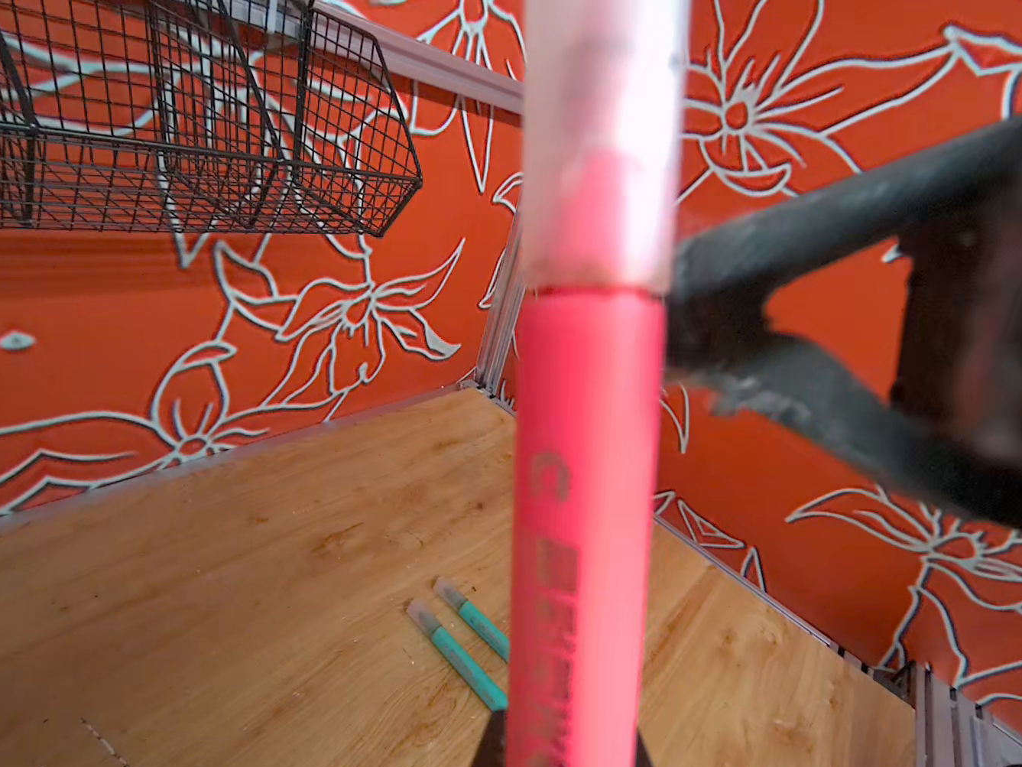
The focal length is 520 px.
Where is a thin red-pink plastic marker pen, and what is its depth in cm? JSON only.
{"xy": [605, 49], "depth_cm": 4.2}
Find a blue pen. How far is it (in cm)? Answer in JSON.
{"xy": [452, 651], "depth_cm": 44.7}
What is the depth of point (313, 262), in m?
0.556
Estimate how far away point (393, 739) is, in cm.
38.3
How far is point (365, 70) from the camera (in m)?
0.483
